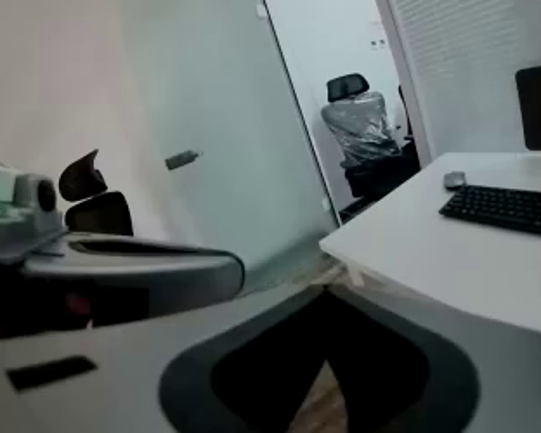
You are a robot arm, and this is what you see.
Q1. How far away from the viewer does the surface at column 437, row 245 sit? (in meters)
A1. 0.443 meters

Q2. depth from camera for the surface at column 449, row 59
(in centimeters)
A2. 61.8 centimeters

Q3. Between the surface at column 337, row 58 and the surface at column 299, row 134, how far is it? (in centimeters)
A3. 86.6 centimeters

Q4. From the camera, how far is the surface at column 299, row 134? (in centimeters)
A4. 167.4 centimeters

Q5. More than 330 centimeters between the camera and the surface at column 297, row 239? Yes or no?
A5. no

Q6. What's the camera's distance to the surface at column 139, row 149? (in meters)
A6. 1.501 meters

